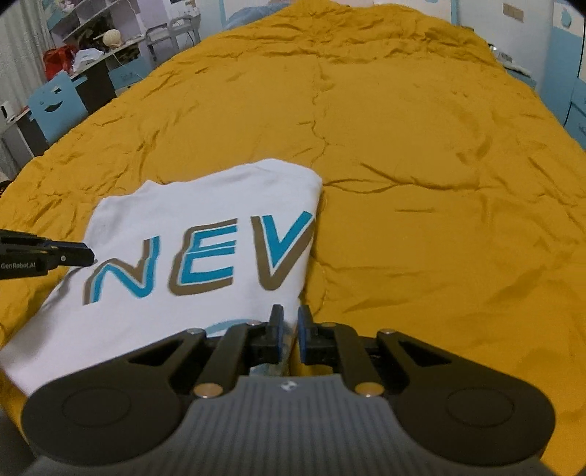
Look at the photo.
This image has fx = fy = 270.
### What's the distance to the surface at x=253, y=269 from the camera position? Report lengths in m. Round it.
0.19 m

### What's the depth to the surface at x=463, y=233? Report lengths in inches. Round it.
9 in

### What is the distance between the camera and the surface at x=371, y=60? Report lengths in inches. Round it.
25 in

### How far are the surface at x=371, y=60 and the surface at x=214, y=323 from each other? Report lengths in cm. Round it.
82 cm

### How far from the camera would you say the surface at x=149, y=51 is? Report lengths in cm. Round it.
134 cm

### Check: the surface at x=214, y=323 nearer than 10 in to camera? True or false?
true

